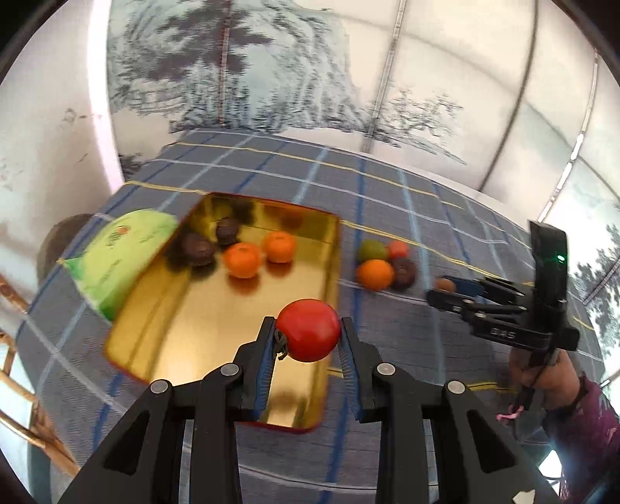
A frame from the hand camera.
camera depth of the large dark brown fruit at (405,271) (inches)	11
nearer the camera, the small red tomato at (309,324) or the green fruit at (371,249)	small red tomato
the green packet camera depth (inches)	7
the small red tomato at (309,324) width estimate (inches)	1
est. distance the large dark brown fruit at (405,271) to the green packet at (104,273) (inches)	13
